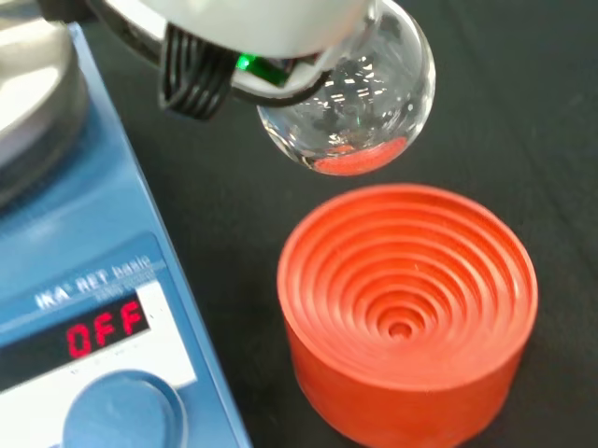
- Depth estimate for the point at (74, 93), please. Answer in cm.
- 25 cm
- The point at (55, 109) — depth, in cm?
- 24 cm
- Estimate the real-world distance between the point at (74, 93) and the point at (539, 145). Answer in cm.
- 22 cm
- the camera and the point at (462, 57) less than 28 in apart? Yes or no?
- Yes
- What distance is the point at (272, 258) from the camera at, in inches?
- 11 in
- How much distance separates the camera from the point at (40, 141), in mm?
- 235 mm
